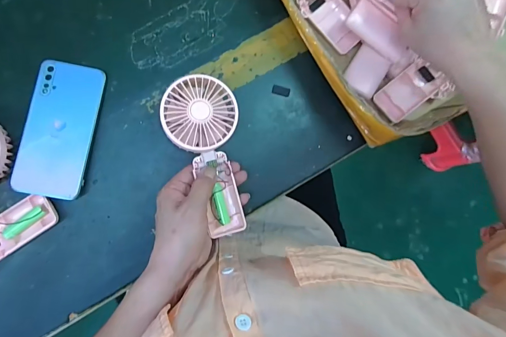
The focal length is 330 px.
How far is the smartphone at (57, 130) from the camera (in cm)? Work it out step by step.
Opposite edges: (72, 64), (43, 196)
Physical span across the line of sight ≈ 16.1 cm
Span in the image = sqrt((72 - 43)^2 + (196 - 64)^2) = 135 px
Distance = focal length * physical span / span in the image = 330 * 16.1 / 135 = 39.4 cm
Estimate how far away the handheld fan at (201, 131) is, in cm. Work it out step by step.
Opposite edges: (180, 77), (246, 228)
Physical span across the line of sight ≈ 19.3 cm
Span in the image = sqrt((246 - 180)^2 + (228 - 77)^2) = 165 px
Distance = focal length * physical span / span in the image = 330 * 19.3 / 165 = 38.6 cm
